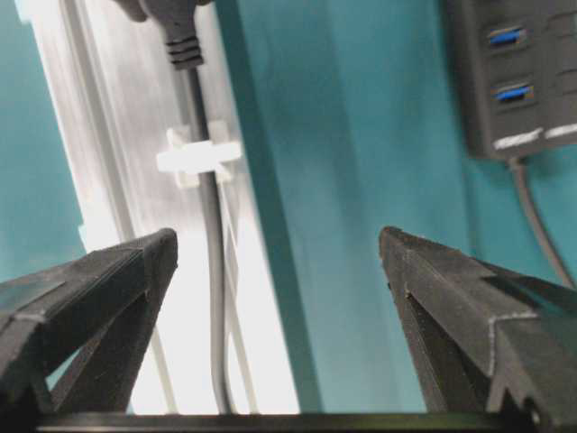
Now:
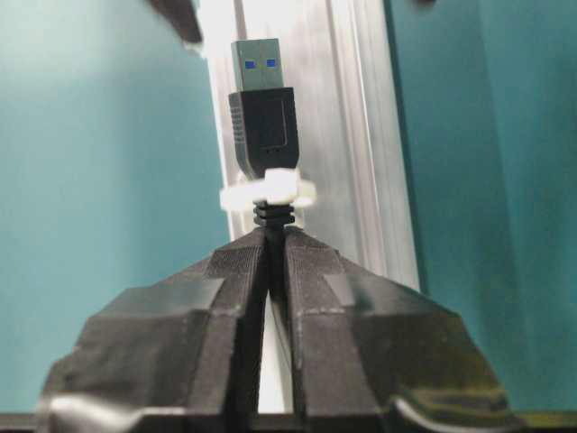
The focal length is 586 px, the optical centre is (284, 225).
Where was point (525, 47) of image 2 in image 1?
out of view
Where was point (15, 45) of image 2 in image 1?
out of view
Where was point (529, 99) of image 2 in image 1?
out of view
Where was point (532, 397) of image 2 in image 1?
[343, 105]
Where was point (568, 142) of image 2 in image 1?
out of view
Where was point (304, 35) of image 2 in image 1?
out of view
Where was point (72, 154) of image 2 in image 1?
out of view
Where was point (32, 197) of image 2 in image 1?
out of view
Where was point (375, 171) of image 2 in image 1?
out of view
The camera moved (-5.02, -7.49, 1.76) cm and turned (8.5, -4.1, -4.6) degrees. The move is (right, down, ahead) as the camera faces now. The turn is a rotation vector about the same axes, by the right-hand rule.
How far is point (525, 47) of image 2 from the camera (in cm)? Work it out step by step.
Match in image 1: out of view, so can't triangulate
Depth by eye ≈ 22.1 cm
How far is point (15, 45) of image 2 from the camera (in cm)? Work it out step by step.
Match in image 1: out of view, so can't triangulate
Depth by eye ≈ 21.6 cm
